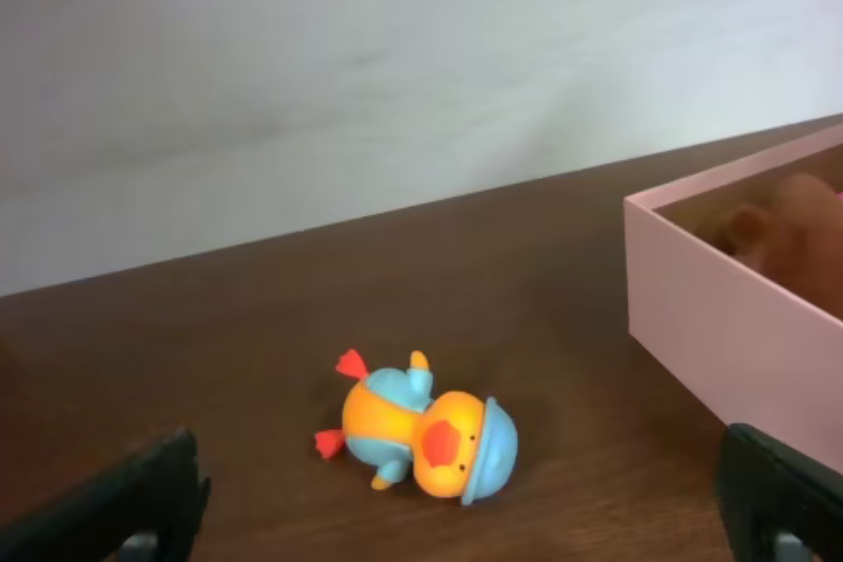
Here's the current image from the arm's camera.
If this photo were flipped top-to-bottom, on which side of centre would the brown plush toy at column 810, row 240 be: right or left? right
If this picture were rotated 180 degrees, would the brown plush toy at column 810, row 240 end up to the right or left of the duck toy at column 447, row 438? left
